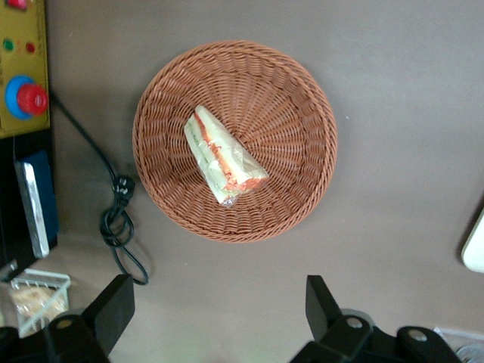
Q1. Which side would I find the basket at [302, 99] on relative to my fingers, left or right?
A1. right

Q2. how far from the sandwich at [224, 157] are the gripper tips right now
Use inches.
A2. around 9.0 in

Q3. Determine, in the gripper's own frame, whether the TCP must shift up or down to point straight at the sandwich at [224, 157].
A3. up

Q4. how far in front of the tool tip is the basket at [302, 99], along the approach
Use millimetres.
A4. around 270 mm

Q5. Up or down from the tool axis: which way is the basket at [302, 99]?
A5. up

